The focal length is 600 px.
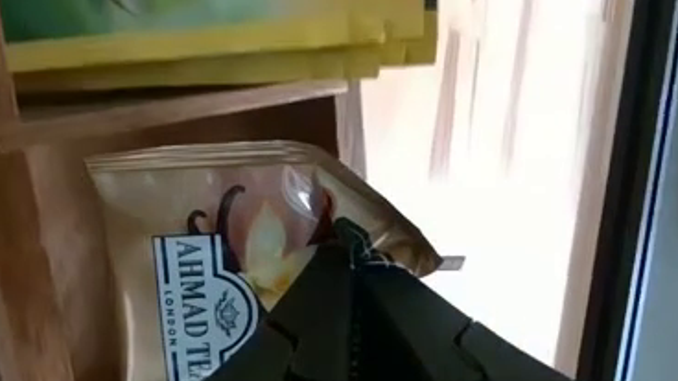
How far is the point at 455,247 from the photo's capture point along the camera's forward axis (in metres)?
0.245

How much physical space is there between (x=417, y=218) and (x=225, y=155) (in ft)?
0.429

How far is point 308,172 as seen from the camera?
0.351ft

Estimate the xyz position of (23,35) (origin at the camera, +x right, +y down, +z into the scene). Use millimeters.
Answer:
(-53, -26, 95)

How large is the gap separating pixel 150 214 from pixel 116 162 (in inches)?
0.45

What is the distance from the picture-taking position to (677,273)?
105.35 inches

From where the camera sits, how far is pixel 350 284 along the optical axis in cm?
8.8

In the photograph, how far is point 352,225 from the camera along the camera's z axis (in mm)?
107

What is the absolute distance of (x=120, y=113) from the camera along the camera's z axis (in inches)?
3.90

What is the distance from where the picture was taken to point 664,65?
1.008ft

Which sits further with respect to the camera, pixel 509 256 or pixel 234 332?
pixel 509 256

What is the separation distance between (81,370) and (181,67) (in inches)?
3.32

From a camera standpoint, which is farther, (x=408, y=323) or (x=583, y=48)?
(x=583, y=48)

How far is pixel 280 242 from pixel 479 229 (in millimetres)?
160

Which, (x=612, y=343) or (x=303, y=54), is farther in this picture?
(x=612, y=343)

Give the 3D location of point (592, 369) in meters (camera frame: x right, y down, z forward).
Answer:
(0.134, 0.094, 0.328)

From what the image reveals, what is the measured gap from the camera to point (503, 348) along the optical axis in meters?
0.069

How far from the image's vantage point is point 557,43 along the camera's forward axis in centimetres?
27.1

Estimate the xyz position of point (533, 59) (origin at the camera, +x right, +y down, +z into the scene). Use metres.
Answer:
(0.083, -0.056, 0.260)

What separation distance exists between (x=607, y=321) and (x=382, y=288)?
0.278 metres

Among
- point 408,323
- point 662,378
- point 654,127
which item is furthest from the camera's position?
point 662,378

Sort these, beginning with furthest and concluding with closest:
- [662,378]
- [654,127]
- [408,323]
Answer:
[662,378] > [654,127] > [408,323]

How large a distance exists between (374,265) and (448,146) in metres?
0.144
